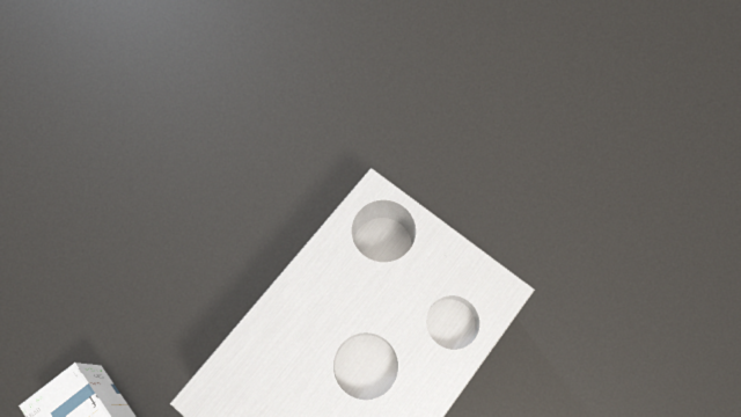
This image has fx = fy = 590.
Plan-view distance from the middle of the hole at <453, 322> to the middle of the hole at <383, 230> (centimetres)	5 cm
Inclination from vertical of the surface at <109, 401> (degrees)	0°
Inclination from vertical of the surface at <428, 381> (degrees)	90°
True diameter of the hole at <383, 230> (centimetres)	3 cm
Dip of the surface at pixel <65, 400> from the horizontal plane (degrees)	0°
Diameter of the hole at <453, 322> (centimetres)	2 cm
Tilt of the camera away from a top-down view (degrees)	17°
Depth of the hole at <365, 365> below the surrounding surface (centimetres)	1 cm
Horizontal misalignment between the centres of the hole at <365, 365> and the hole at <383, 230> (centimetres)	6 cm
